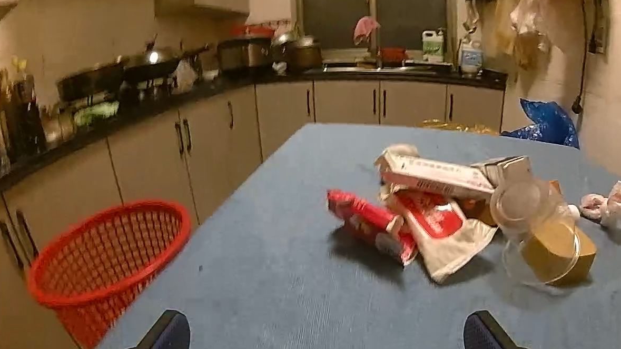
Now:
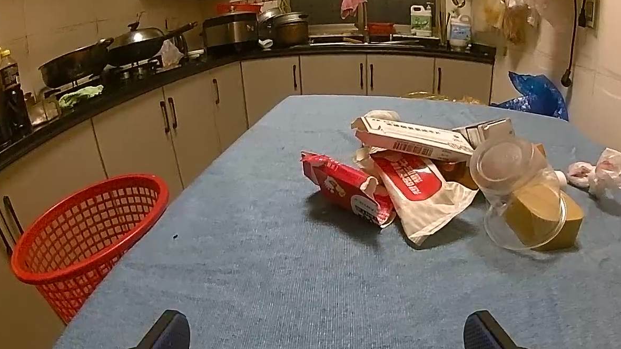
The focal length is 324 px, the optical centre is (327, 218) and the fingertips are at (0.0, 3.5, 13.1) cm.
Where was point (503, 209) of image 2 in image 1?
[520, 247]
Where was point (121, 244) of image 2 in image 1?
[145, 274]
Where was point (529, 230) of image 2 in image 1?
[545, 267]
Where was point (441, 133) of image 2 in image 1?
[461, 170]
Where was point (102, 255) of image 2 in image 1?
[123, 282]
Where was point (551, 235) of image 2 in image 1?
[566, 270]
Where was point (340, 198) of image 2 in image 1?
[365, 235]
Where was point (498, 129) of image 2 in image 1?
[516, 167]
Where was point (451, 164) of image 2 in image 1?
[471, 202]
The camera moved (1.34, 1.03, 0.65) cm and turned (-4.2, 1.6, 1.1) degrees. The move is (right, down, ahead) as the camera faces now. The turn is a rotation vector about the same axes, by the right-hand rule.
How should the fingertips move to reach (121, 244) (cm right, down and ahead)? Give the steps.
Same point in image 1: (145, 274)
Lens distortion: too large to triangulate
Depth ≈ 23.0 cm
Right of the camera ≈ -17.1 cm
Down from the camera ≈ 2.2 cm
Offset = (right, down, depth) − fingertips = (-17.1, 2.2, 23.0) − (0.0, 3.5, 13.1) = (-17.1, -1.3, 9.9) cm
Would closing now pinch that exact spot? no
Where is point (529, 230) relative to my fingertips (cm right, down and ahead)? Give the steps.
Same point in image 1: (545, 267)
Lens distortion: too large to triangulate
Depth ≈ 22.9 cm
Right of the camera ≈ 16.7 cm
Down from the camera ≈ 1.0 cm
Offset = (right, down, depth) − fingertips = (16.7, 1.0, 22.9) − (0.0, 3.5, 13.1) = (16.7, -2.5, 9.8) cm
Would closing now pinch that exact spot? no
